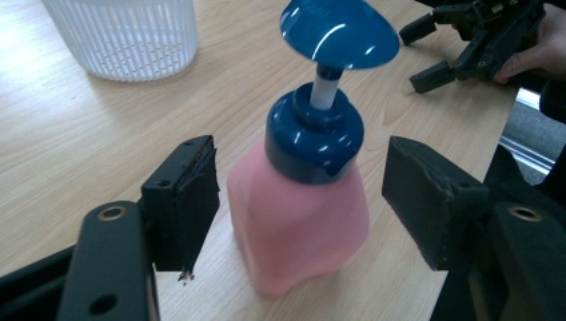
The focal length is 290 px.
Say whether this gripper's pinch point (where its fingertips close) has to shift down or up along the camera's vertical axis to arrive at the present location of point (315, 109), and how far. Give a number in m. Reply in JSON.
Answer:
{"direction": "up", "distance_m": 0.020}

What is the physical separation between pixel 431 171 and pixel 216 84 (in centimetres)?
26.3

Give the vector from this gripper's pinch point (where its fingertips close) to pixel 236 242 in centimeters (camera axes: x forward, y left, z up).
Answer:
(9.7, 4.3, -5.7)

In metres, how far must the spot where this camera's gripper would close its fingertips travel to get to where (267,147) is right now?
0.02

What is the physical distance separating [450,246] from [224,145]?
21.0cm

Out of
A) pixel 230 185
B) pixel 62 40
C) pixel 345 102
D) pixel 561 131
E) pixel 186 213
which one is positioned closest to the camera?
pixel 186 213

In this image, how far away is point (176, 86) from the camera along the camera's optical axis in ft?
0.98

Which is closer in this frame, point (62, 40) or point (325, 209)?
point (325, 209)

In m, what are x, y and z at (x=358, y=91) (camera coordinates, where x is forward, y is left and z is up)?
(0.320, -0.083, 0.076)

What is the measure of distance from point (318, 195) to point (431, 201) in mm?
46

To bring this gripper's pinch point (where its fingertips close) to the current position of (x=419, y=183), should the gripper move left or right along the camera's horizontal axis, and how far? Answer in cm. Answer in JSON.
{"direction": "right", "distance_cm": 3.1}

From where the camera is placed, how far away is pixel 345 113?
0.330 ft

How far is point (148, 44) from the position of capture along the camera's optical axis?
262 mm

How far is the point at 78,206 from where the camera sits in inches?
8.44

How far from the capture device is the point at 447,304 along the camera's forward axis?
0.20 metres

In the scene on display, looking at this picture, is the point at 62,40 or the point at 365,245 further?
the point at 62,40

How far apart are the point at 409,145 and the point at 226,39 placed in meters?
0.32

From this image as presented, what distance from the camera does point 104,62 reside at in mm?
270

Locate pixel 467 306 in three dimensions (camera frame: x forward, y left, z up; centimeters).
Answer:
(19.7, -12.6, -10.0)

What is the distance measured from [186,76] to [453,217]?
11.65 inches

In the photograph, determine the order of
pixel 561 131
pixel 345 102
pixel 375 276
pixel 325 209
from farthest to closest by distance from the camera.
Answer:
pixel 561 131
pixel 375 276
pixel 325 209
pixel 345 102

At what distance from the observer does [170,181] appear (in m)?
0.08

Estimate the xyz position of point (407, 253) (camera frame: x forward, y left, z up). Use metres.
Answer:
(0.215, -0.093, -0.069)

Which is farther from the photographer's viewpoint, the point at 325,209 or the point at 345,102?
the point at 325,209

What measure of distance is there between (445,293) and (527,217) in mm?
169

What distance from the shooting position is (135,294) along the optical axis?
0.167 feet

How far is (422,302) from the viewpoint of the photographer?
19.6 centimetres
